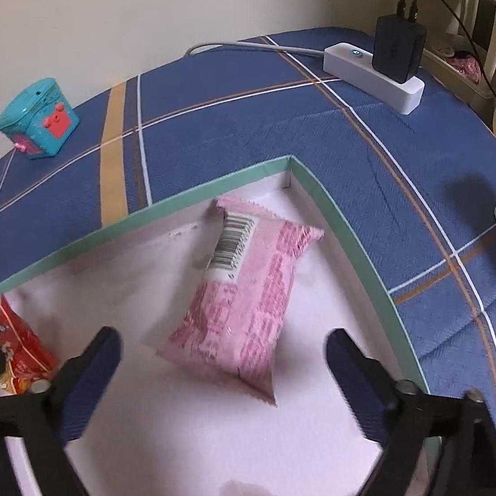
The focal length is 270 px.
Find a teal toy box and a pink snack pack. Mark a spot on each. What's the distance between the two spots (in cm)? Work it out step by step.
Teal toy box: at (38, 119), depth ~ 24.2 cm
Pink snack pack: at (243, 295), depth ~ 12.5 cm
Gap in the image plane ~ 28.5 cm
Depth gap = 24.2 - 12.5 = 11.7 cm
Straight-line distance = sqrt(gap in the image plane**2 + depth gap**2) = sqrt(28.5**2 + 11.7**2) = 30.8 cm
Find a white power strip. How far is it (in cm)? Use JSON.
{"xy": [372, 72], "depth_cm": 20.5}
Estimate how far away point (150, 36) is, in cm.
29.1
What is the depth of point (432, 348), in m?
0.125
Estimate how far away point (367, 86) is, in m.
0.222
